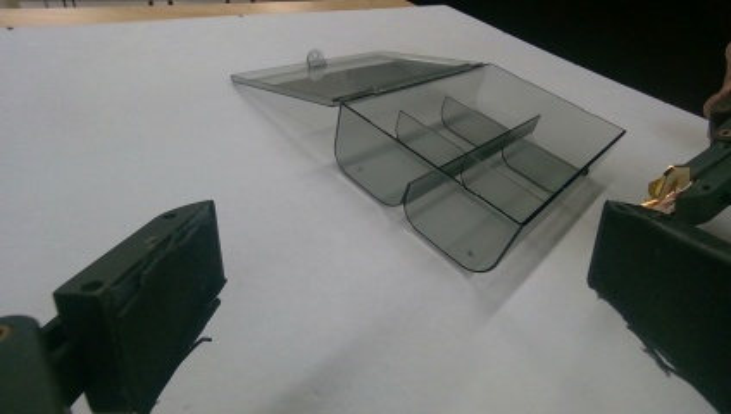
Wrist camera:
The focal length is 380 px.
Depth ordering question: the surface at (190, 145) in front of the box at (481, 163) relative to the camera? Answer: Yes.
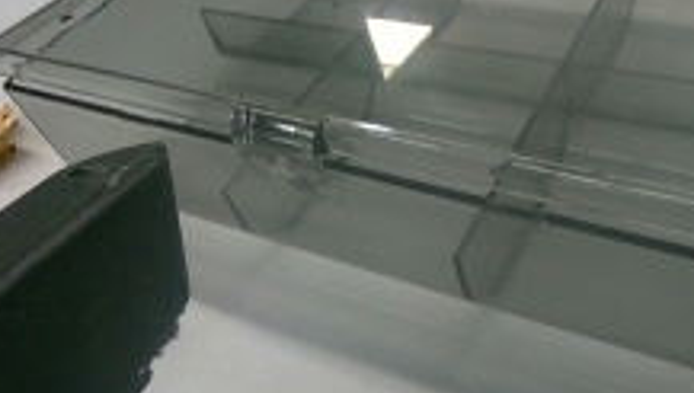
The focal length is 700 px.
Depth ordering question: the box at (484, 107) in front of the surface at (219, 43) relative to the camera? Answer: Yes.
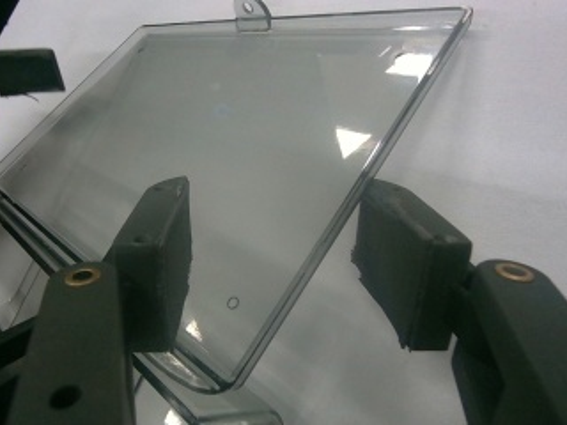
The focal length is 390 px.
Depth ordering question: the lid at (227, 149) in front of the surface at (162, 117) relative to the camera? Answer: Yes.
